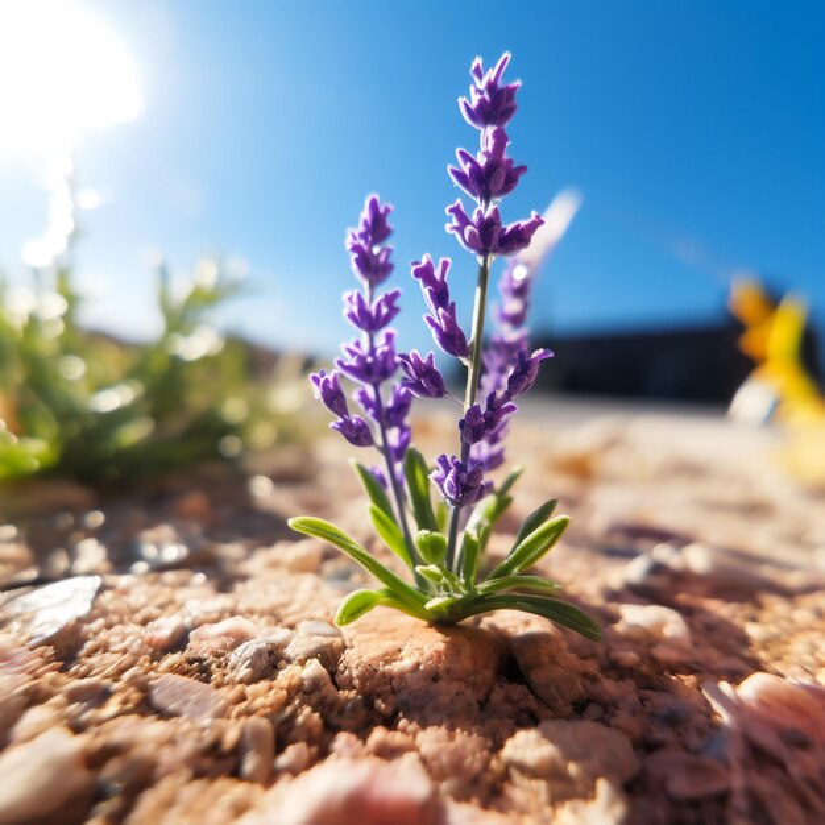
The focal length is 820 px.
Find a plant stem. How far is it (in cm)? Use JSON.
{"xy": [472, 385], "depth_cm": 17.1}
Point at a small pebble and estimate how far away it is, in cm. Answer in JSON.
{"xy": [186, 697], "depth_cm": 15.6}
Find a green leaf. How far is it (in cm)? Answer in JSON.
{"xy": [538, 609], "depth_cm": 17.5}
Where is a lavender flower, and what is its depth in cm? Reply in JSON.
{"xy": [421, 378], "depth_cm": 17.3}
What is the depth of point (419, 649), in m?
0.173
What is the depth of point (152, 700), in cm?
15.5
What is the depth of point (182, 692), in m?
0.158
